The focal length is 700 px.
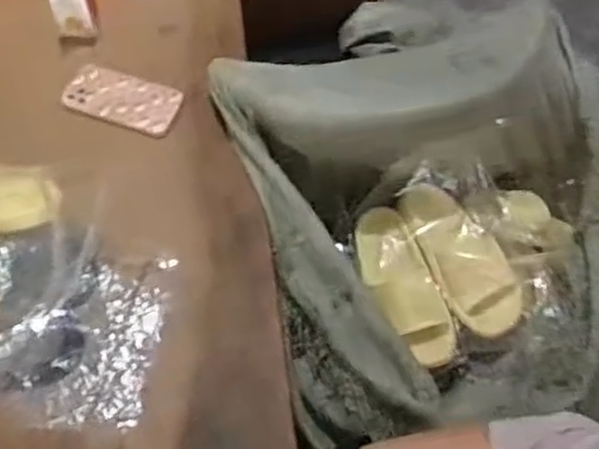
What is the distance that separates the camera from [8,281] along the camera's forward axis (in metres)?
0.78

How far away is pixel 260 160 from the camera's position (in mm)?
914

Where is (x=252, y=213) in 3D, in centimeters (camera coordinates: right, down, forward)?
(-6.0, -1.5, 90.0)

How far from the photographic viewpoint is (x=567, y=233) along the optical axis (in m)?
0.99

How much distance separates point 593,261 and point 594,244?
0.078ft

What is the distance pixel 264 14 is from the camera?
55.30 inches

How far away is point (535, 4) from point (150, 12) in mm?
555

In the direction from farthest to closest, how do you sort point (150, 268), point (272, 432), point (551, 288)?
point (551, 288) > point (150, 268) > point (272, 432)

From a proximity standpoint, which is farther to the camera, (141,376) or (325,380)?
(325,380)

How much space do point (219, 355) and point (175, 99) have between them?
368 millimetres

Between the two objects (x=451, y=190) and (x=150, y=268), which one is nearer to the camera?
(x=150, y=268)

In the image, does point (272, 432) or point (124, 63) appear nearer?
point (272, 432)

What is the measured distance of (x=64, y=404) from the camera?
76.5 cm

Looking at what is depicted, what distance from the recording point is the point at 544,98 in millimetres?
1007

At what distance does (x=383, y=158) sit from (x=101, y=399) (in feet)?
1.61

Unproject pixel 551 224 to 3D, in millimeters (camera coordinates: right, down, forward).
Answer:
(361, -1, 1001)

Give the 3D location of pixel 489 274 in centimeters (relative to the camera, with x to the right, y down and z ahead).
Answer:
(25.4, 6.7, 93.8)

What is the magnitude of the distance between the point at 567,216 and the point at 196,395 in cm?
65.0

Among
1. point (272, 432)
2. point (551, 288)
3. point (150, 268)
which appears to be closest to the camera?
point (272, 432)

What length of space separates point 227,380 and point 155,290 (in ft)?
0.46

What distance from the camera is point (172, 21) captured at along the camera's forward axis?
103.2 cm

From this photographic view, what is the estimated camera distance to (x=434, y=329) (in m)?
0.91

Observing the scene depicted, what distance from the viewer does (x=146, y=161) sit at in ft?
3.01
